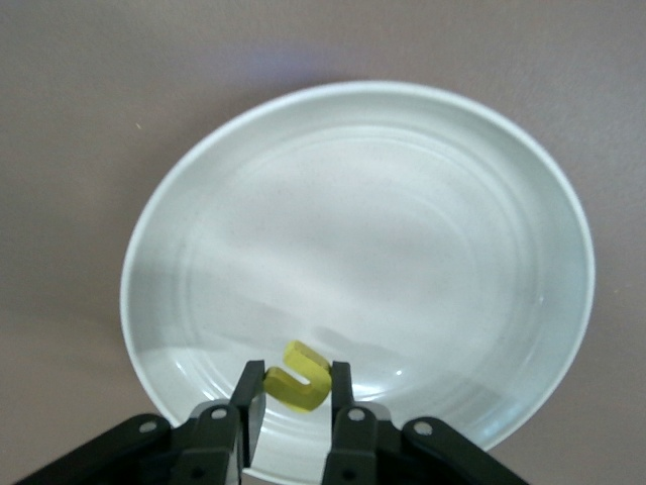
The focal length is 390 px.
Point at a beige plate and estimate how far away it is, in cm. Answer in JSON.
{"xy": [404, 212], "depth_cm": 16.8}
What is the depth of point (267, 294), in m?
0.179
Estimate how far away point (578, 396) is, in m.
0.218
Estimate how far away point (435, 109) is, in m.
0.138
